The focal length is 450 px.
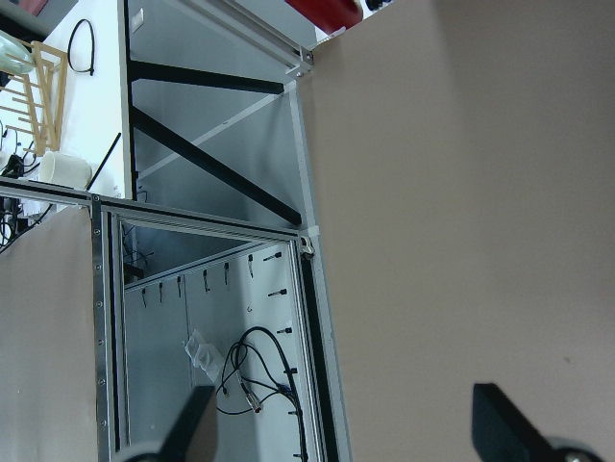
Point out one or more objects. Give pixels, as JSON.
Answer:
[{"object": "aluminium frame rail", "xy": [317, 290]}]

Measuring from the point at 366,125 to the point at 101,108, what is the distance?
0.640 metres

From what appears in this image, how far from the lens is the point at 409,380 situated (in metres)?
0.520

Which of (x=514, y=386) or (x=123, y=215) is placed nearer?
(x=514, y=386)

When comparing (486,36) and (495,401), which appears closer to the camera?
(495,401)

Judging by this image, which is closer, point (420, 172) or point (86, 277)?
point (420, 172)

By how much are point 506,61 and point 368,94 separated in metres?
0.178

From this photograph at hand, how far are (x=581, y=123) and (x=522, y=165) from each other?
67 mm

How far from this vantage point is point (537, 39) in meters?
0.490

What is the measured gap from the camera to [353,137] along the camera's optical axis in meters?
0.620

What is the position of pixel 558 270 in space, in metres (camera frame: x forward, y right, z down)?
(0.444, 0.251, 0.038)

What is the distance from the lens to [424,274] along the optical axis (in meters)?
0.530

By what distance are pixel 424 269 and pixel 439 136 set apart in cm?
16.4

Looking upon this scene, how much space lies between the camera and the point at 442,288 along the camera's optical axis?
1.689ft

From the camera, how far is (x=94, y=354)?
2.337ft

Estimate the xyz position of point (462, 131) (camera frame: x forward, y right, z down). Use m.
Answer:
(0.529, 0.184, -0.120)

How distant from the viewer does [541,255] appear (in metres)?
0.457

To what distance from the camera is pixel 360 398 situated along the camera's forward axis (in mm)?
554
